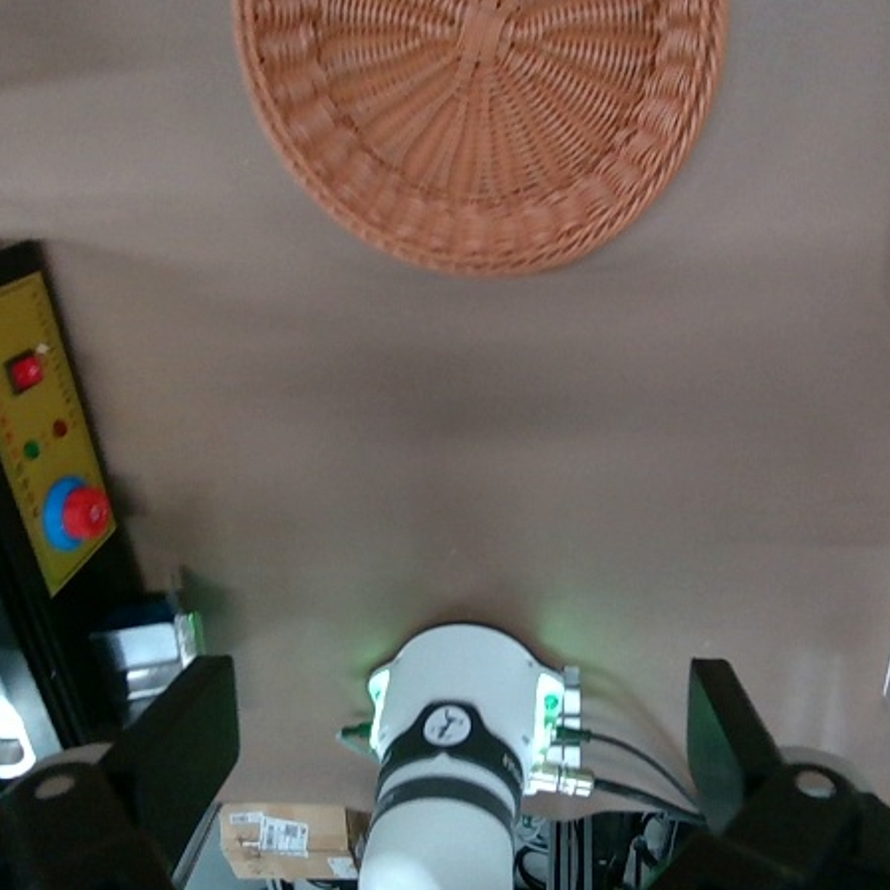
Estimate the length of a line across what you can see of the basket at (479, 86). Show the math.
Real size ≈ 28.1 cm
Opposite edges: (255, 105), (710, 105)
Apparent size = 710 - 255 = 455 px
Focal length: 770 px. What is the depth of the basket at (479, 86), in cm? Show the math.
Distance = focal length × real size / apparent size = 770 × 28.1 / 455 = 47.6 cm
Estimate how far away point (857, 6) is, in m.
0.486
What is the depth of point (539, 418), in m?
0.625
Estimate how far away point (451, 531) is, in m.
0.678
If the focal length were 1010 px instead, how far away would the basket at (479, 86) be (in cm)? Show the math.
Distance = focal length × real size / apparent size = 1010 × 28.1 / 455 = 62.4 cm
